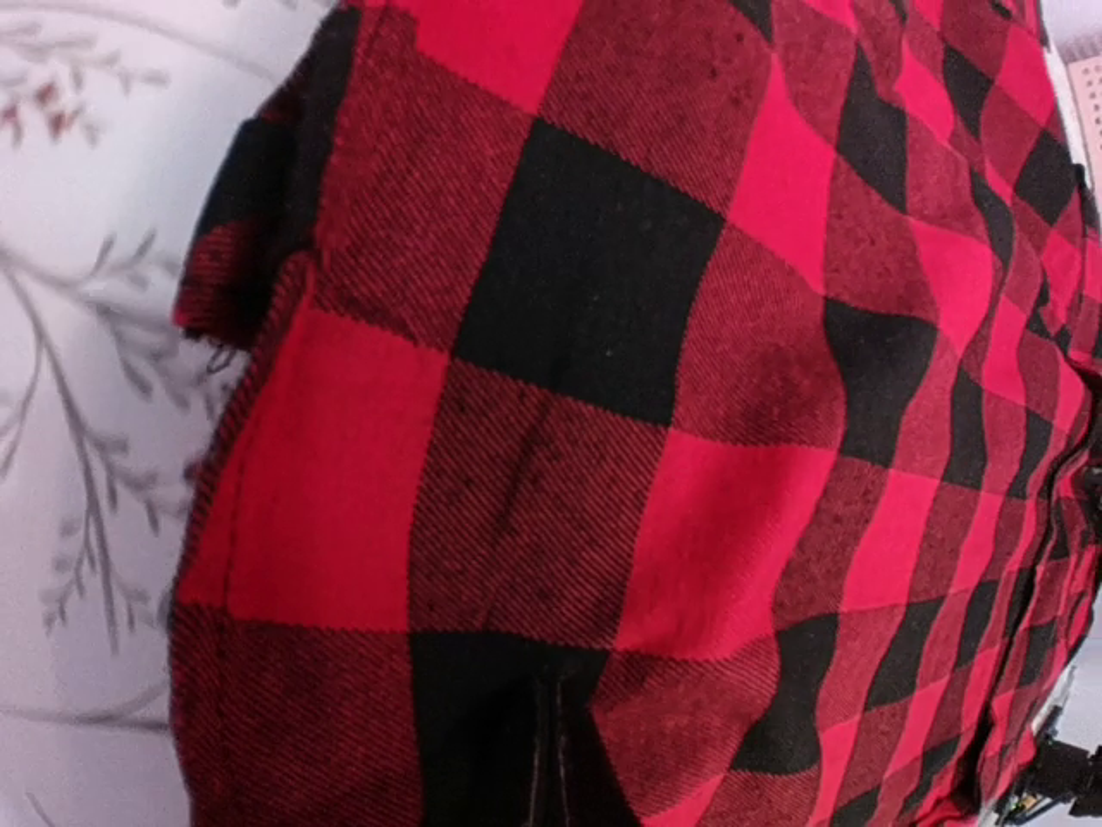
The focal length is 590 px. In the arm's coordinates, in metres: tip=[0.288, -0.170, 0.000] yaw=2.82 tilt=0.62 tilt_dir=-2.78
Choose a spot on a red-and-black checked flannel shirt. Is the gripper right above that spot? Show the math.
Red-and-black checked flannel shirt: at (641, 486)
Spot straight below the gripper: (547, 702)
Gap right in the image ≈ 0.016 m
Gap up in the image ≈ 0.038 m
Image right, in the arm's axes = (cos(yaw), sin(yaw)) = (cos(2.82), sin(2.82)) = (-0.949, 0.316)
Image up, in the arm's axes = (-sin(yaw), cos(yaw)) = (-0.316, -0.949)
Move = gap right × image right + gap up × image up = 0.016 × (-0.949, 0.316) + 0.038 × (-0.316, -0.949) = (-0.027, -0.031) m
Target = tip + move = (0.288, -0.170) + (-0.027, -0.031) = (0.261, -0.201) m
Distance to move = √((-0.027)² + (-0.031)²) = 0.041 m
Lined up (within 0.02 m)? 0.041 ≥ 0.02, so no
